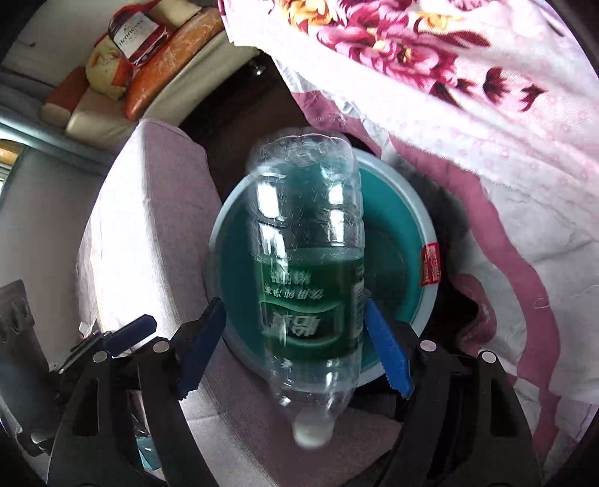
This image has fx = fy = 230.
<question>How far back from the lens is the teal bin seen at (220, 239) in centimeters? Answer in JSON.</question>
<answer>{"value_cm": 25.3}</answer>
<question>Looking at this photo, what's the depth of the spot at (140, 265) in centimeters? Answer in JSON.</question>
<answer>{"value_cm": 22.4}</answer>
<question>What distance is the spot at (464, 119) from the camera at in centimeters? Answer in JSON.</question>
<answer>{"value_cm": 9.7}</answer>
